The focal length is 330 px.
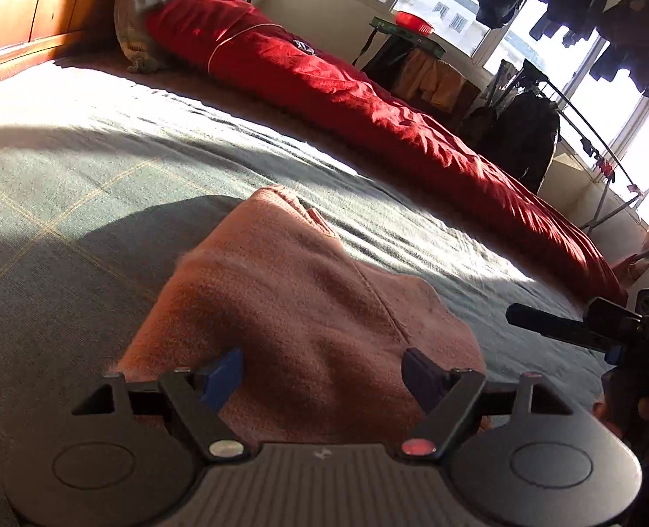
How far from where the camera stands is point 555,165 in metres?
2.144

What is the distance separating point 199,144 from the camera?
0.405m

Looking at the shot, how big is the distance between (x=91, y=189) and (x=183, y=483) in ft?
1.008

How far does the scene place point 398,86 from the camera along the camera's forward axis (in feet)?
5.165

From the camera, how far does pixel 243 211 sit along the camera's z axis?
248mm

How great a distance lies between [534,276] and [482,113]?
1525 millimetres

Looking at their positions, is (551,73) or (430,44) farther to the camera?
(551,73)

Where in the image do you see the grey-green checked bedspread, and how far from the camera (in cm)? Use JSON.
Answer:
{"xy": [85, 191], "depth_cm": 24.5}

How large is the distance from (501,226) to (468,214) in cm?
10.4

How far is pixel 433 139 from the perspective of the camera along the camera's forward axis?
73.4 cm

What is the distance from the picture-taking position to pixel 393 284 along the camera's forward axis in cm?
27.2

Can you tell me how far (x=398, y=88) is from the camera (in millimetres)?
1581

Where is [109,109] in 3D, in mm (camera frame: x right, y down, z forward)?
(-328, -241, 378)

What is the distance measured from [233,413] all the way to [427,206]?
601mm

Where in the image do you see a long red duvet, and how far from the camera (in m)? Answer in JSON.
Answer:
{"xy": [370, 111], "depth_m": 0.652}

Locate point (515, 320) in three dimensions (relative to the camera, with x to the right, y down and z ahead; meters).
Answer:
(0.164, 0.047, 0.241)

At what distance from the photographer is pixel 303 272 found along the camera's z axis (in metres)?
0.224

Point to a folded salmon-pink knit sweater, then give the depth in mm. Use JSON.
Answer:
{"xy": [308, 313], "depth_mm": 198}

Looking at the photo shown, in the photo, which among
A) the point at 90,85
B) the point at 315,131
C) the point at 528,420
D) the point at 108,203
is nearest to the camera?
the point at 528,420

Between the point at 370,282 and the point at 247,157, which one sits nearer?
the point at 370,282
